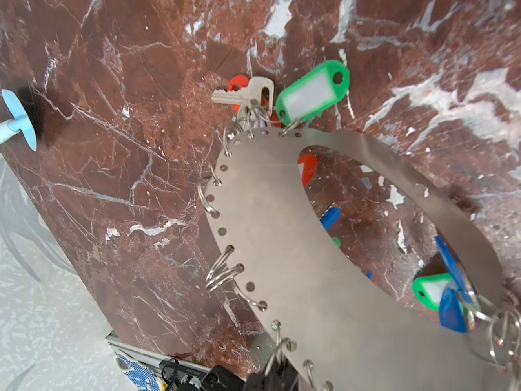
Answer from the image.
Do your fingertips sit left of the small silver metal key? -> no
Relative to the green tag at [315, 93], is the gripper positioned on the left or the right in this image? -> left
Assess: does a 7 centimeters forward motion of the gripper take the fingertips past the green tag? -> no
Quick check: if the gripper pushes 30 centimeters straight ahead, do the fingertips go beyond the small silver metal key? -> yes
